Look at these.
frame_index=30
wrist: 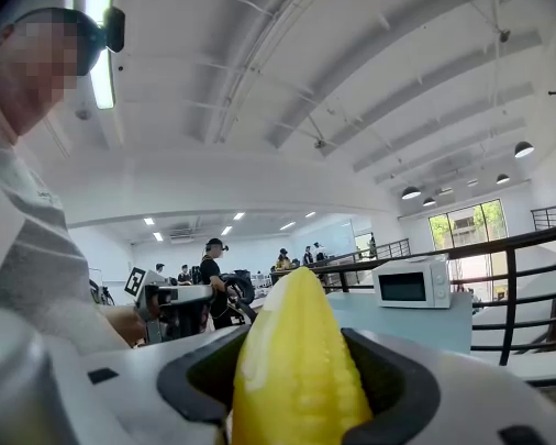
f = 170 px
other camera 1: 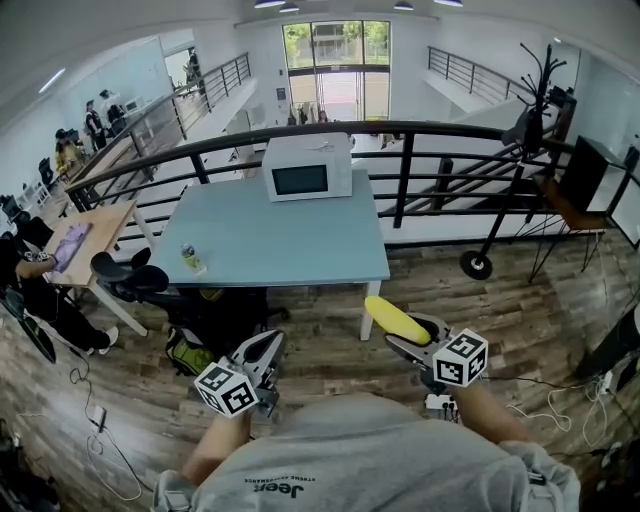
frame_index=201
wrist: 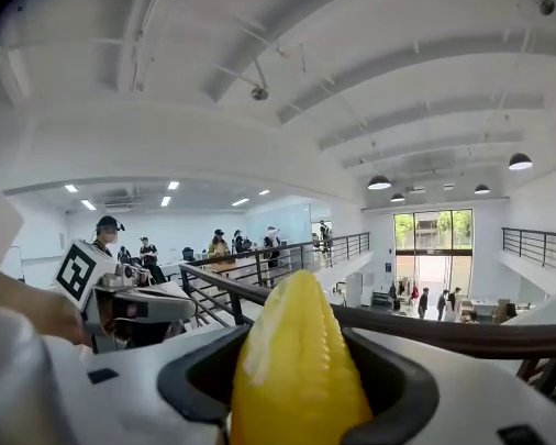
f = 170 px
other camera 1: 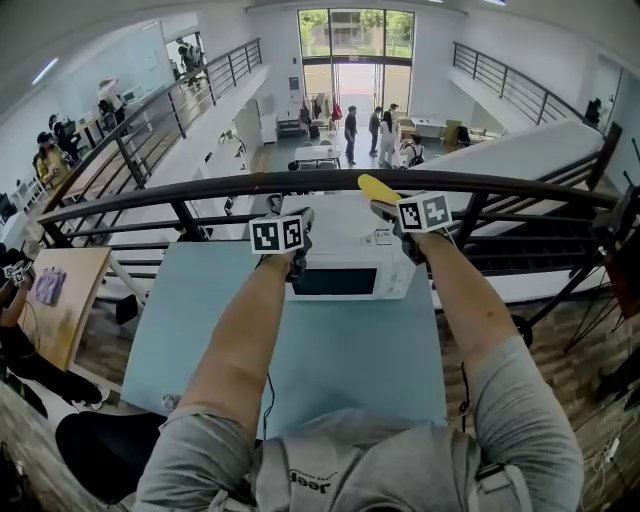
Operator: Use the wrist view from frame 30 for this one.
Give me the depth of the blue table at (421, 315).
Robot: Roughly 0.55 m from the viewpoint.
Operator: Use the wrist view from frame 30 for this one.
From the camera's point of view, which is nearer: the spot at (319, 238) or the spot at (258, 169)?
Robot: That's the spot at (258, 169).
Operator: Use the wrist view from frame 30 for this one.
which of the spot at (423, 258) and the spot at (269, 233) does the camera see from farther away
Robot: The spot at (269, 233), it's more distant.
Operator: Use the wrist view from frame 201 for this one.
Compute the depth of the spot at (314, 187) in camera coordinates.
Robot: Around 4.09 m.
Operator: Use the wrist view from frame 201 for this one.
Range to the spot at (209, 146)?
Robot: 2.49 m or so.
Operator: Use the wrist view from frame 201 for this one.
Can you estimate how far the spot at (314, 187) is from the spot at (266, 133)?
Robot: Somewhere around 1.70 m.
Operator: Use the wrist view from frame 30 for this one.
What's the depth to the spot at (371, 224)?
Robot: That's 5.27 m.
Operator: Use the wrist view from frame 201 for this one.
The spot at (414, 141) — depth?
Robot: Roughly 3.47 m from the viewpoint.
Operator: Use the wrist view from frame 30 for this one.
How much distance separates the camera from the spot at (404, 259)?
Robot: The depth is 0.89 m.
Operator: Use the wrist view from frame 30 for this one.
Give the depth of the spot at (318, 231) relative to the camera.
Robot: 6.27 m.
